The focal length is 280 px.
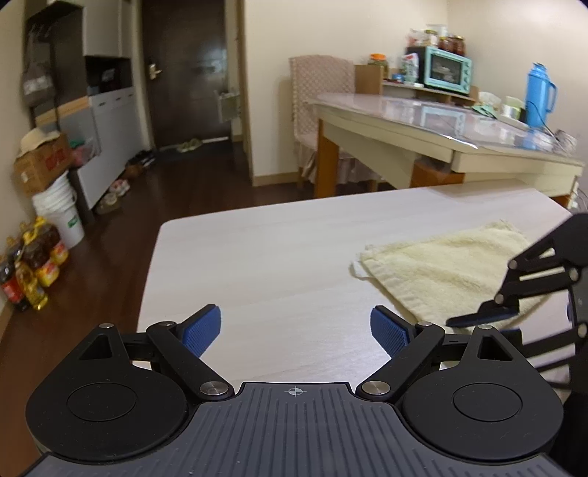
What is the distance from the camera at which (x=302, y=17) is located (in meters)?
1.319

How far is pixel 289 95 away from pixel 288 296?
170.9 cm

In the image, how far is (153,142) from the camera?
9.163ft

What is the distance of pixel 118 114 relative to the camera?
6.389ft

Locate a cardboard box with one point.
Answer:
(40, 161)

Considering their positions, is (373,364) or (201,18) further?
(201,18)

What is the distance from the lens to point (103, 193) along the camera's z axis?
173.0cm

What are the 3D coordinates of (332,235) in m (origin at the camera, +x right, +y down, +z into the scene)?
(0.045, -0.009, 0.326)

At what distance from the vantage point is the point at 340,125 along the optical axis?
614mm

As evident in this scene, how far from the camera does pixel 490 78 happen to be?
1293 mm

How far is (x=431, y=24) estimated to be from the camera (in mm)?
1390

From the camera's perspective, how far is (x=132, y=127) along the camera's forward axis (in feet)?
7.584

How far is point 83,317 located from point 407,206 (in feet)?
4.269

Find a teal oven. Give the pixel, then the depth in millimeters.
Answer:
[446, 69], 1432 millimeters

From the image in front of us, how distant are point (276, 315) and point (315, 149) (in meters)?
1.294

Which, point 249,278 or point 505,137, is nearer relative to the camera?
point 249,278

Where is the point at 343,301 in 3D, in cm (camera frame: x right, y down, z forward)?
(4.3, 5.3, 23.7)

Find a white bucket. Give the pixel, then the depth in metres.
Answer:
(61, 217), 1.211 metres

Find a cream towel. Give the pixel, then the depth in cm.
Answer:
(448, 264), 27.3 cm

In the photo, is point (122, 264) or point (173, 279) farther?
point (122, 264)

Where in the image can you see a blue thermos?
(538, 95)

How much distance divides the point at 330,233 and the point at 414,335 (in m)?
0.235

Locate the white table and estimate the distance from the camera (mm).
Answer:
[257, 257], 292 mm
